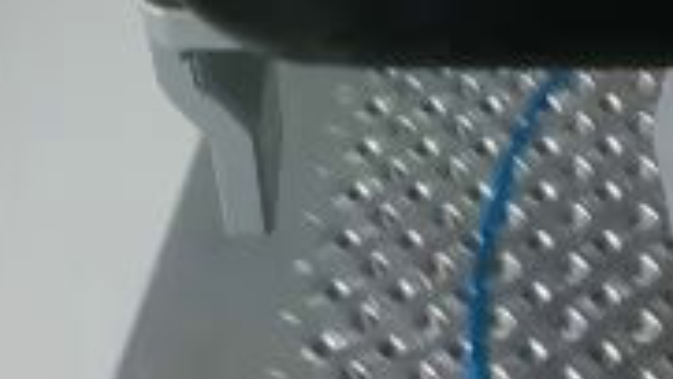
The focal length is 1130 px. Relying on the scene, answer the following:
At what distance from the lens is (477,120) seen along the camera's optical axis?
0.38 meters

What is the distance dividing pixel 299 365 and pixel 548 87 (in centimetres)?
12.9

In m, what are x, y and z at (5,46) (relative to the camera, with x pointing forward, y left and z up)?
(1.620, 0.468, 0.204)

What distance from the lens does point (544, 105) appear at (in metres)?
0.38

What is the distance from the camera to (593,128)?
0.37m

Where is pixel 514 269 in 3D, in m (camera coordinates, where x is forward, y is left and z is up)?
(0.340, -0.054, -0.024)

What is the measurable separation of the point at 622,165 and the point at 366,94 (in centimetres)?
9.6

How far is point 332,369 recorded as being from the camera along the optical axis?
0.33m

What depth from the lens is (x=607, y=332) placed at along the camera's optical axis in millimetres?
315

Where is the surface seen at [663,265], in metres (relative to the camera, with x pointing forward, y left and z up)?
(0.327, -0.096, -0.022)

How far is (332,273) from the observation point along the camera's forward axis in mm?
349

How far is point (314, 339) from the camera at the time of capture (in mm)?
335

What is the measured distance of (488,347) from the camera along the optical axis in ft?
1.05

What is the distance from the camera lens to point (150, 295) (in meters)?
0.36
